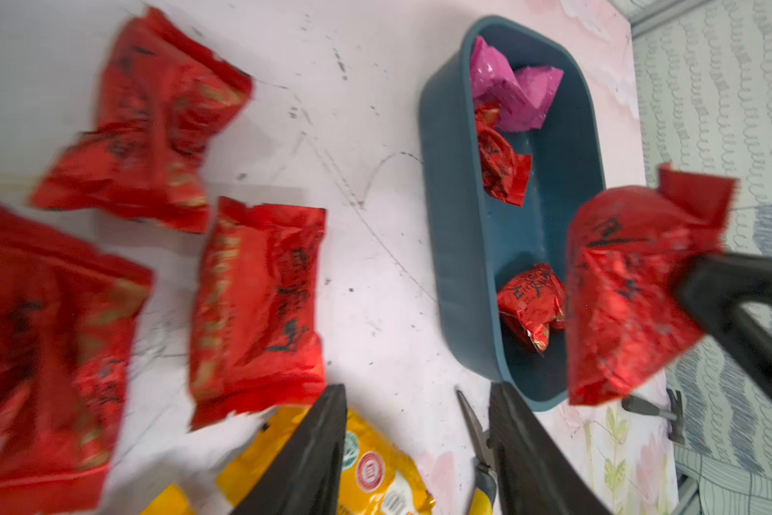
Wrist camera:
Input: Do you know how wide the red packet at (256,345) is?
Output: around 5.1 centimetres
